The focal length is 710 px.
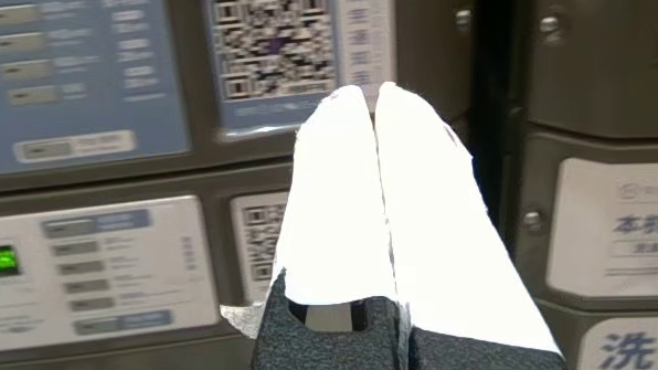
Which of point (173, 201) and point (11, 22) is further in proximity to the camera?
point (173, 201)

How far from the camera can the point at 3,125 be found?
1.285ft

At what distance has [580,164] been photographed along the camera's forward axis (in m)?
0.448

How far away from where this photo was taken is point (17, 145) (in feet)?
1.311

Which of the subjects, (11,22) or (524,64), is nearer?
(11,22)

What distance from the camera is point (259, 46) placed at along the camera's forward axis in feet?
1.288

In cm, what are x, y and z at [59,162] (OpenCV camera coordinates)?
(-15.3, -1.3, 41.0)

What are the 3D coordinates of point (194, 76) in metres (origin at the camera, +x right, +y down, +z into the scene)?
(-0.073, -0.060, 0.394)

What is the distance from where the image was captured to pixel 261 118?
418mm

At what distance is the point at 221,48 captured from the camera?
388 millimetres

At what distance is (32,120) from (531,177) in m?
0.304

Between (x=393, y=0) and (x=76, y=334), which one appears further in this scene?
(x=76, y=334)

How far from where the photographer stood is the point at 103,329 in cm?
48.1

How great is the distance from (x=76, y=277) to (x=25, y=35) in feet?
0.527

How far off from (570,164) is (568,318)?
0.127 meters

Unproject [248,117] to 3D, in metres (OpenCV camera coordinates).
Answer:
(-0.046, -0.039, 0.415)

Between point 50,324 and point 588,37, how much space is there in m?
0.374

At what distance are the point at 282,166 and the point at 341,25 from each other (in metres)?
0.095

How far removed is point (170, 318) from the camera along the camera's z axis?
48.4 cm

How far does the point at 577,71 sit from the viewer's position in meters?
0.417

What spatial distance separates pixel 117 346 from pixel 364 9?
0.279 metres
